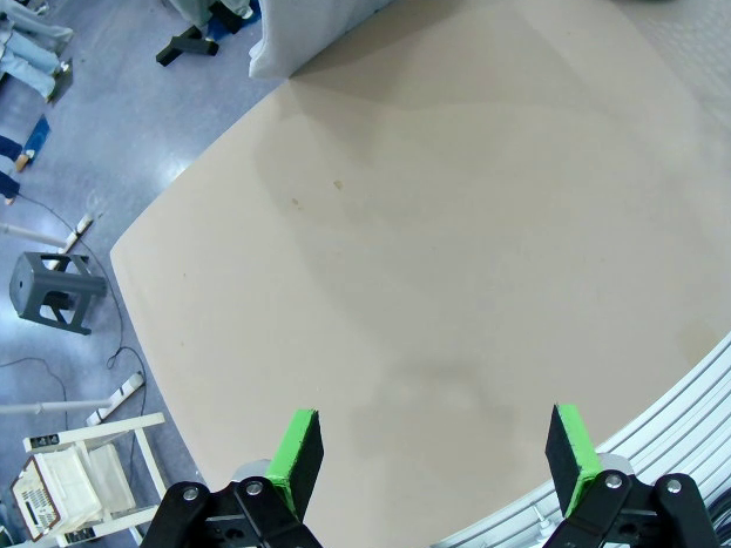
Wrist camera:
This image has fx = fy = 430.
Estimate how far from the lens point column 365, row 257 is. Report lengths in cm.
It's about 46.7 centimeters away.
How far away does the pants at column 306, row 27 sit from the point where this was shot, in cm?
Approximately 45.3 centimeters.
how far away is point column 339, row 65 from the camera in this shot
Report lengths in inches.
Somewhere near 20.2 inches.
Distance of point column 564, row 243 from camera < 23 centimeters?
No.
